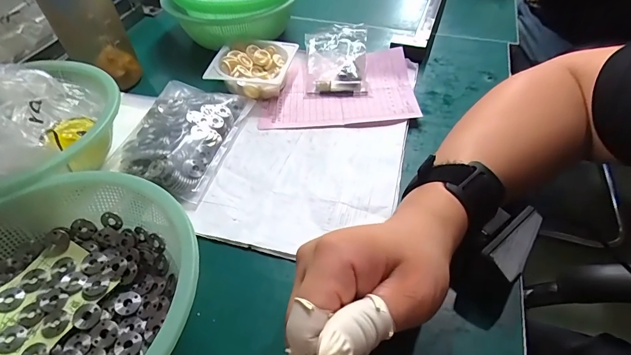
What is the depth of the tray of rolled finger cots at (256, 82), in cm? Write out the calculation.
Edges: (204, 72), (287, 72)
Actual span ≈ 10.1 cm
Span in pixels = 287 - 204 = 83 px
Focal length ≈ 360 px
Distance from the camera = focal length * actual span / span in pixels = 360 * 10.1 / 83 = 43.8 cm
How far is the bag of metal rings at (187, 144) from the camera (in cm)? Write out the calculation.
Edges: (239, 95), (178, 201)
Actual span ≈ 12.6 cm
Span in pixels = sqrt((239 - 178)^2 + (201 - 95)^2) = 122 px
Distance from the camera = focal length * actual span / span in pixels = 360 * 12.6 / 122 = 37.2 cm
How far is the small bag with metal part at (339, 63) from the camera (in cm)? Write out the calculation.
Edges: (335, 24), (335, 92)
Actual span ≈ 8.6 cm
Span in pixels = 92 - 24 = 68 px
Distance from the camera = focal length * actual span / span in pixels = 360 * 8.6 / 68 = 45.5 cm
